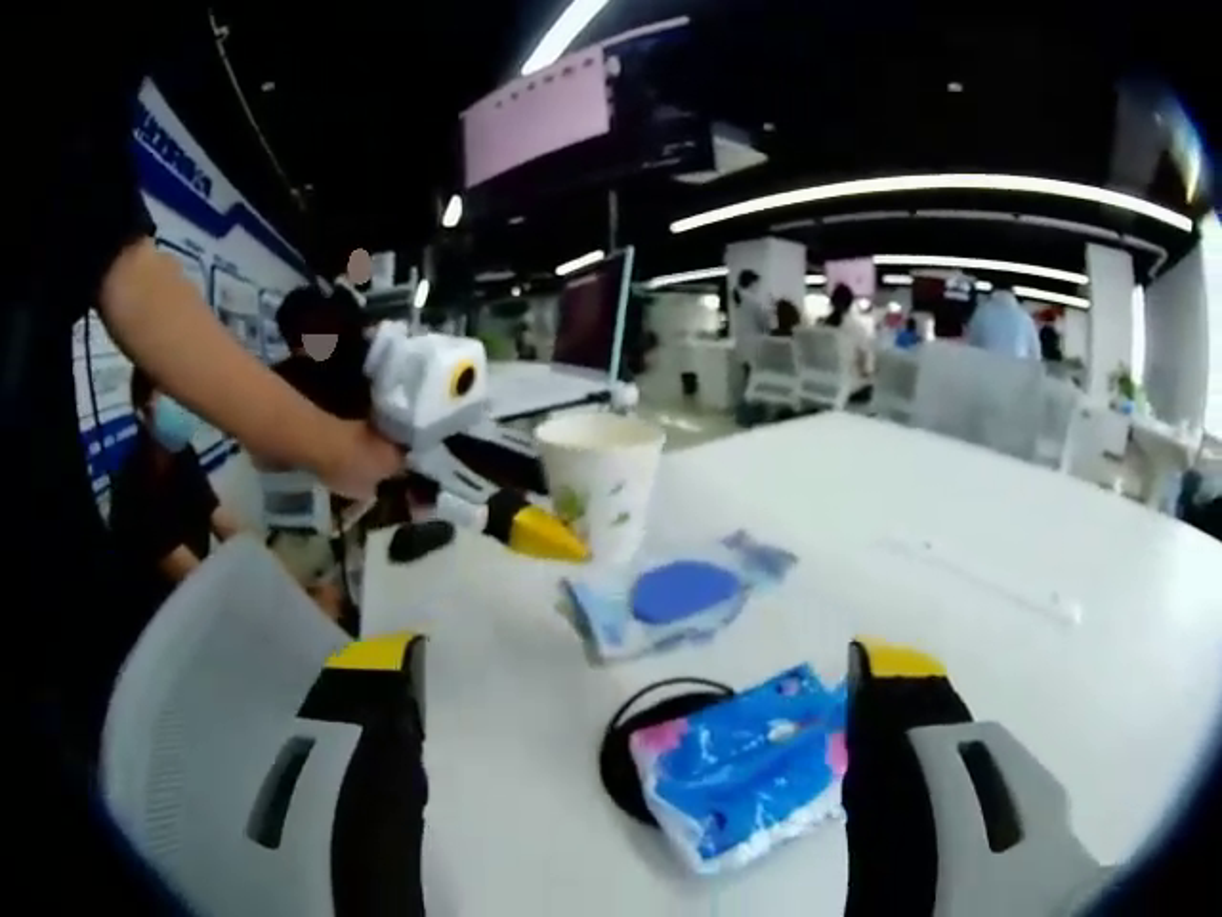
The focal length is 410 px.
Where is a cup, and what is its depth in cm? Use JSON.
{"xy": [600, 457], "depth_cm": 21.1}
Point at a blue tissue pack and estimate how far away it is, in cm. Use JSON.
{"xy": [669, 600], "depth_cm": 35.7}
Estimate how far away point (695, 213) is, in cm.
436.6
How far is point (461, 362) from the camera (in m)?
0.236
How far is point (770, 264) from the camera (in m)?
4.628
